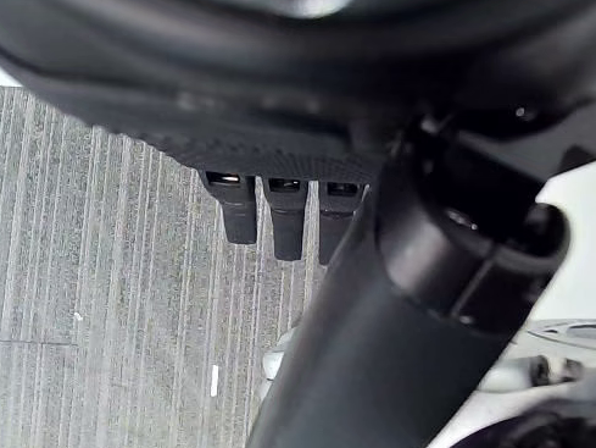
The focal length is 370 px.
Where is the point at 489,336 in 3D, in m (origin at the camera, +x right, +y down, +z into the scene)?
(0.026, 0.015, 0.047)

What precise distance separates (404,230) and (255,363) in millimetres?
601

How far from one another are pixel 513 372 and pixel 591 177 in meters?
0.341

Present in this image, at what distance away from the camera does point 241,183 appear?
0.116m

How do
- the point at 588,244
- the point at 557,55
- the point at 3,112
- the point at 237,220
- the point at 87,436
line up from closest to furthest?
the point at 557,55
the point at 237,220
the point at 588,244
the point at 87,436
the point at 3,112

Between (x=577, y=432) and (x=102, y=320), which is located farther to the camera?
(x=102, y=320)

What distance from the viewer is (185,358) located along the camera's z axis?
61.1 centimetres

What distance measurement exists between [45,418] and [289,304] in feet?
1.409

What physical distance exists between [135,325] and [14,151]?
13.99 inches

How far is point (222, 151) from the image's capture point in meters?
0.071

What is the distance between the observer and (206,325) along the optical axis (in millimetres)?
615

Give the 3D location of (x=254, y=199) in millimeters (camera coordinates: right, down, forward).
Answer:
(-15, -8, 131)

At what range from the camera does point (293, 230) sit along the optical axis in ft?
0.470

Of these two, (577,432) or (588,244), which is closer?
(577,432)

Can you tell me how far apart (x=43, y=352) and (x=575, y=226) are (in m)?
0.772

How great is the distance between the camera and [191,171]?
2.161 ft

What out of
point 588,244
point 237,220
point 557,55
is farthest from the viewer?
point 588,244

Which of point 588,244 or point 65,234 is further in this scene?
point 65,234

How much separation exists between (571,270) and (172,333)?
57.3 centimetres

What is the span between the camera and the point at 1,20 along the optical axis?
0.170 ft

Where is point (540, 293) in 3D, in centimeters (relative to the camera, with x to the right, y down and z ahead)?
(3.2, 0.9, 4.5)

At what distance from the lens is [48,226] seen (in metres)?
0.662

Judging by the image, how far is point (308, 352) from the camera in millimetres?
63
